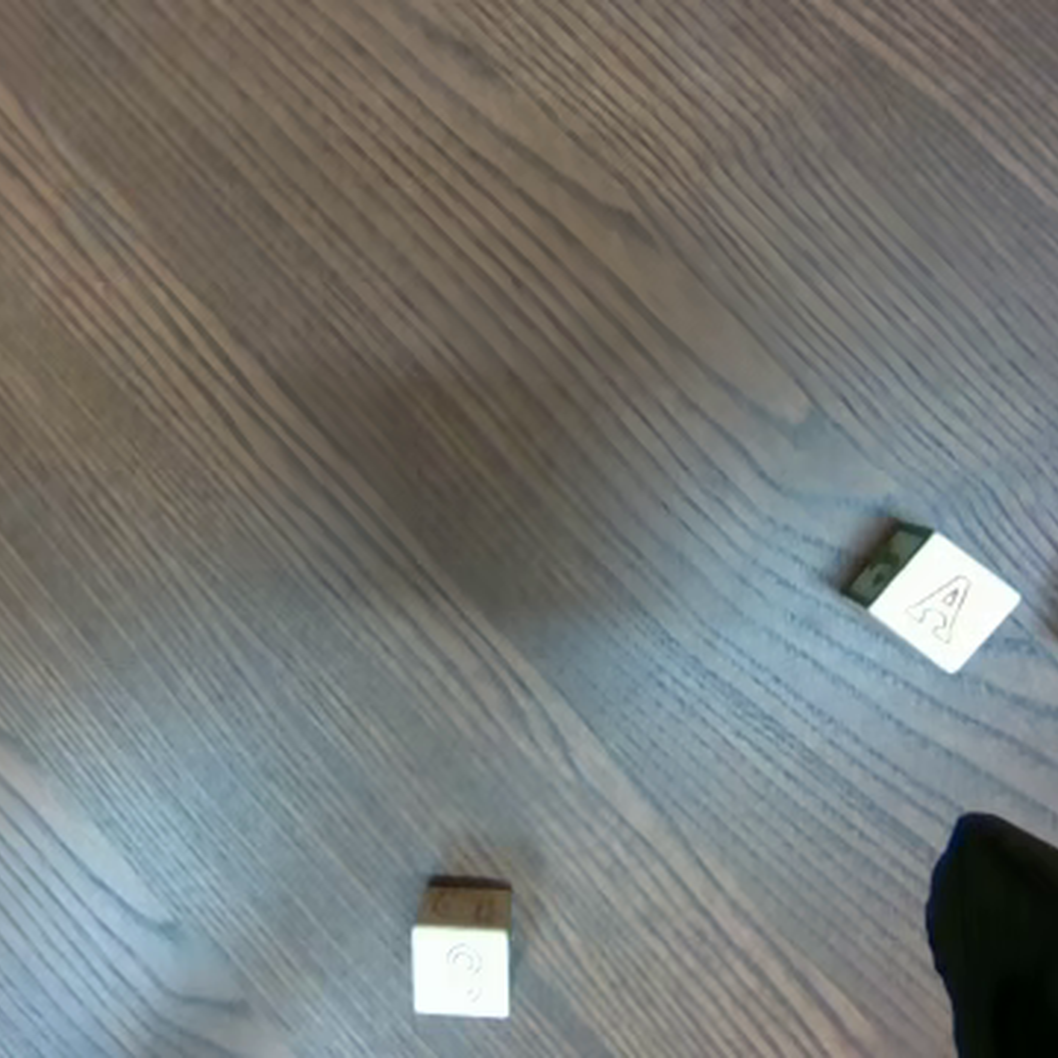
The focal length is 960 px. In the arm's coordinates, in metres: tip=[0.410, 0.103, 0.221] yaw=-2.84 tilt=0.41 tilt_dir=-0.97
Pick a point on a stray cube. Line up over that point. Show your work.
Stray cube: pixel (459, 936)
Spot straight below the gripper: (504, 590)
Gap right in the picture ≈ -0.011 m
Gap up in the picture ≈ -0.107 m
Picture right, in the arm's axes = (cos(yaw), sin(yaw)) = (cos(-2.84), sin(-2.84)) = (-0.955, -0.297)
Picture up, in the arm's axes = (-sin(yaw), cos(yaw)) = (0.297, -0.955)
Move = gap right × picture right + gap up × picture up = -0.011 × (-0.955, -0.297) + (-0.107) × (0.297, -0.955) = (-0.021, 0.105) m
Target = tip + move = (0.410, 0.103) + (-0.021, 0.105) = (0.389, 0.208) m
Distance to move = √((-0.021)² + 0.105²) = 0.107 m
Lined up before moving (within 0.02 m)? 0.107 ≥ 0.02, so no
